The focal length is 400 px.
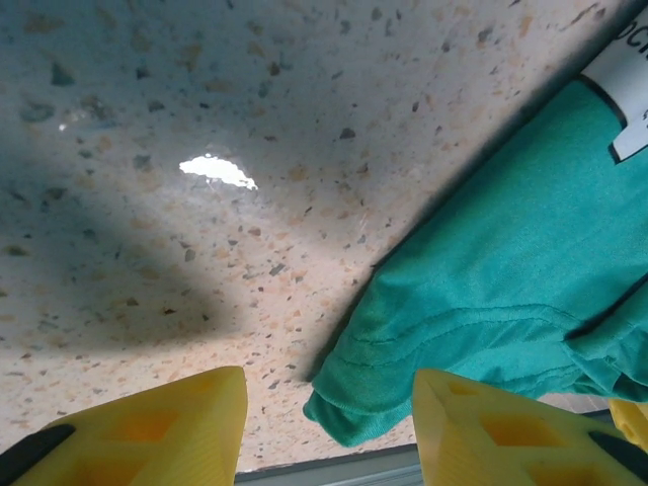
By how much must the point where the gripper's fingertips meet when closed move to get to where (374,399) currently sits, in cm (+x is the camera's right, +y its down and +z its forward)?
(1.3, 1.0, 1.7)

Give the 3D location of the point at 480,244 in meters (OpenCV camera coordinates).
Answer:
(0.039, 0.001, 0.099)

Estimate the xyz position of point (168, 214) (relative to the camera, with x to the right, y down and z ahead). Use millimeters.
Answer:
(-28, -5, 71)

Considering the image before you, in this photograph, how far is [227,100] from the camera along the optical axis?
0.06 m

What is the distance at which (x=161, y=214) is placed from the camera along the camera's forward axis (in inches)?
2.76

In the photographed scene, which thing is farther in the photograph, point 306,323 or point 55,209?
point 306,323

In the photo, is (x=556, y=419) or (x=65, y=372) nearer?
(x=556, y=419)

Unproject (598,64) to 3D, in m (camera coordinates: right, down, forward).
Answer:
(0.054, -0.035, 0.076)

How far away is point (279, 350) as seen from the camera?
114 mm

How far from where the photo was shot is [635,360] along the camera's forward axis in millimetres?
208

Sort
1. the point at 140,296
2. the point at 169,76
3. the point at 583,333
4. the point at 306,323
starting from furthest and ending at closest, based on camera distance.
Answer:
the point at 583,333
the point at 306,323
the point at 140,296
the point at 169,76

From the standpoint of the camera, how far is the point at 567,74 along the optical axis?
0.08 metres

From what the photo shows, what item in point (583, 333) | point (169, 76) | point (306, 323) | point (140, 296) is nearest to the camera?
point (169, 76)

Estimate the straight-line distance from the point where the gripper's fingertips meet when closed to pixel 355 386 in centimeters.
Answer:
1.9

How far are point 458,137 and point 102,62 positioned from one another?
2.55 inches

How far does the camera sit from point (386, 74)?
0.219 feet

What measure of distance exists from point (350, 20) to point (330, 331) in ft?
0.27

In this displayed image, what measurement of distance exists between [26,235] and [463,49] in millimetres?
80

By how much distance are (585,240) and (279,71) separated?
107 millimetres

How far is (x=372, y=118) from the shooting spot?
0.07 m

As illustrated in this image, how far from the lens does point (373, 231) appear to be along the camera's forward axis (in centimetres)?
9.2

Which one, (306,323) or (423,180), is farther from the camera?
(306,323)

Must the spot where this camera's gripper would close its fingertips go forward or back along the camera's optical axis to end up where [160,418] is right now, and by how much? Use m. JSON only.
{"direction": "back", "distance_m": 0.022}

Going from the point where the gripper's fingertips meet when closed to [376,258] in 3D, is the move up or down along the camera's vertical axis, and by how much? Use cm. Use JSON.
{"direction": "up", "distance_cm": 3.0}

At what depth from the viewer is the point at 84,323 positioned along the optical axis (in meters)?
0.08

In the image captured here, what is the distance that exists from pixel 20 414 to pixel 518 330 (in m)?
0.15

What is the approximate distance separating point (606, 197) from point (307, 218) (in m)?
0.08
